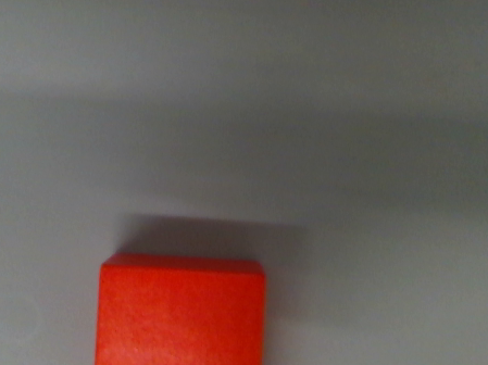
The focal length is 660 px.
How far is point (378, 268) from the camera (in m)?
0.198
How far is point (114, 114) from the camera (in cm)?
19.8
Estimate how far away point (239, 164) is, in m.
0.198
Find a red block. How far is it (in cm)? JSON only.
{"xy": [179, 319], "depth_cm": 17.9}
